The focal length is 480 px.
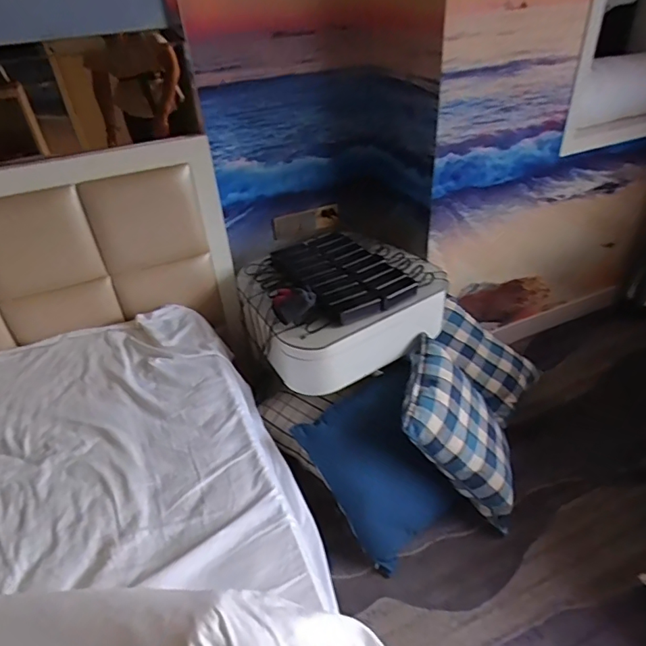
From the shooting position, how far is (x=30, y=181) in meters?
1.241

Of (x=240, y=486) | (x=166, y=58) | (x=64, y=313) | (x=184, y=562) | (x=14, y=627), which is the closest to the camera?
(x=14, y=627)

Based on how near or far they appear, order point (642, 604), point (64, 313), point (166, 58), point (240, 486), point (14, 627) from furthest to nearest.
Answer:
1. point (166, 58)
2. point (64, 313)
3. point (642, 604)
4. point (240, 486)
5. point (14, 627)

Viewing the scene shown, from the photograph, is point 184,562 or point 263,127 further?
point 263,127

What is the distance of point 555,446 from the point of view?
156.6 cm

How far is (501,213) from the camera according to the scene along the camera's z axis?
5.429 ft

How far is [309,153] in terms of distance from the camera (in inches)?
64.44

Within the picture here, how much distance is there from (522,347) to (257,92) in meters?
1.421

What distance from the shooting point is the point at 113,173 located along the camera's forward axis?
1.293m

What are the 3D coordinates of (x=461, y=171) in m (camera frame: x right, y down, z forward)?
(0.428, -0.466, 1.482)

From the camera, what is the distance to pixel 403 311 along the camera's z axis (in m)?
1.424

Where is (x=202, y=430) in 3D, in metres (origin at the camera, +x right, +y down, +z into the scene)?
(-0.283, 0.251, 1.126)

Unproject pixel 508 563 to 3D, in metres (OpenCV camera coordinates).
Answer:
(0.507, 0.659, 1.314)

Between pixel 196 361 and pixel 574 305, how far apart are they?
64.22 inches

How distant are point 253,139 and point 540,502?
141.6 cm

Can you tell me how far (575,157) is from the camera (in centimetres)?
165.1

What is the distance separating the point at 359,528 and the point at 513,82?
137.5 cm

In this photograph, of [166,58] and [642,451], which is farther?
[166,58]

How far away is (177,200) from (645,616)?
5.322 feet

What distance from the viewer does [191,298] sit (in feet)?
5.080

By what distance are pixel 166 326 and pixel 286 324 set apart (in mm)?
384

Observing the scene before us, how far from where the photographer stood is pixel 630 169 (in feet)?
6.174

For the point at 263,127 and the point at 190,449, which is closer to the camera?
the point at 190,449
